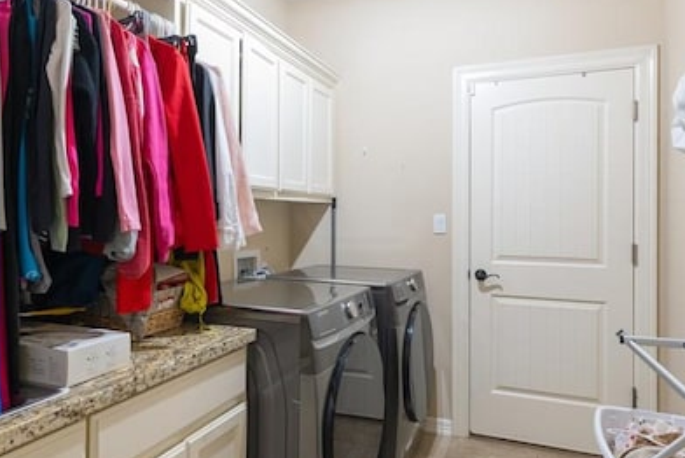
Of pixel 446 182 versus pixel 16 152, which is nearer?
pixel 16 152

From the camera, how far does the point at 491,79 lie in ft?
9.11

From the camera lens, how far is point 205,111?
1.63 metres

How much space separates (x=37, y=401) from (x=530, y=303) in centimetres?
240

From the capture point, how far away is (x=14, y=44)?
110 cm

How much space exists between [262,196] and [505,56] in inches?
62.3

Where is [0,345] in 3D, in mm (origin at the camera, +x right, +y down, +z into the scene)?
(-712, 241, 1013)

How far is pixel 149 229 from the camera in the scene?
1330mm

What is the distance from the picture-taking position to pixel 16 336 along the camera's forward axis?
1038mm

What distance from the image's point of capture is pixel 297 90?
101 inches

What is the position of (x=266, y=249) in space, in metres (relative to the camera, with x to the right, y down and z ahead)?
(-0.45, 0.11, 2.89)

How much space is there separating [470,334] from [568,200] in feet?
2.97

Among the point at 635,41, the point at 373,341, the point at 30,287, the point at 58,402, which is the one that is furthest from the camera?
the point at 635,41

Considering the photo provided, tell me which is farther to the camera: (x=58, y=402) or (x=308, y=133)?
(x=308, y=133)

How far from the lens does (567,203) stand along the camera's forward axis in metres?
2.68

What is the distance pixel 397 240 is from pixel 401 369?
88 centimetres

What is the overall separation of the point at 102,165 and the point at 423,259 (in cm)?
208

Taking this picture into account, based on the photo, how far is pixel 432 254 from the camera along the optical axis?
2935mm

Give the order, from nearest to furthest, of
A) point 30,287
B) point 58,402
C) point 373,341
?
point 58,402, point 30,287, point 373,341

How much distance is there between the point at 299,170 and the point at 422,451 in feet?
5.36

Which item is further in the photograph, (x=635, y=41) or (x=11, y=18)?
(x=635, y=41)

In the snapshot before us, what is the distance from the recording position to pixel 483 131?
281 centimetres

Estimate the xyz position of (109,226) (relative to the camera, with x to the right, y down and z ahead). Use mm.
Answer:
(-584, -8, 1217)
